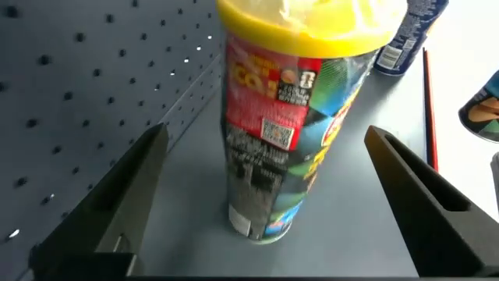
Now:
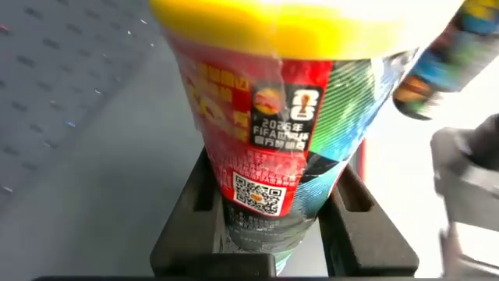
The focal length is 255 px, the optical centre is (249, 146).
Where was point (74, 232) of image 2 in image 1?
[186, 234]
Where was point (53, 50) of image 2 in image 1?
[173, 80]
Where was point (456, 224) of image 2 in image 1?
out of view
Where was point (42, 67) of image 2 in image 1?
[165, 94]
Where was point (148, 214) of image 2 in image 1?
hidden
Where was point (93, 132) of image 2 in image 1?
[190, 148]
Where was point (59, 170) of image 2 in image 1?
[168, 180]
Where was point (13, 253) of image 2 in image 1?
[141, 246]
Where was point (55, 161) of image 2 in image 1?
[164, 171]
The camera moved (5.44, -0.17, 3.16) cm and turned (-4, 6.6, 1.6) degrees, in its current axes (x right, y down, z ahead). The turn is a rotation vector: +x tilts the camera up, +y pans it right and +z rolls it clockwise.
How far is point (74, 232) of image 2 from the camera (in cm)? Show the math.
In image 1: (186, 234)
Lens distortion: small
Without the rotation = (186, 234) rotated by (4, -6.6, -1.6) degrees = (158, 219)
Shift in x = 158 − 74 = 84 px
Pixels from centre = 158 − 249 = -91 px
Depth = (focal length × move right − pixels from centre × move ahead) / shift = (255 × 5.44 − (-91) × 3.16) / 84 = (1387.2 − (-287.56)) / 84 = 1674.76 / 84 = 19.9 cm
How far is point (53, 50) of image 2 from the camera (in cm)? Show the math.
In image 1: (173, 80)
Lens distortion: small
Without the rotation = (173, 80) rotated by (4, -6.6, -1.6) degrees = (135, 60)
Shift in x = 135 − 53 = 82 px
Pixels from centre = 135 − 249 = -114 px
Depth = (focal length × move right − pixels from centre × move ahead) / shift = (255 × 5.44 − (-114) × 3.16) / 82 = (1387.2 − (-360.24)) / 82 = 1747.44 / 82 = 21.3 cm
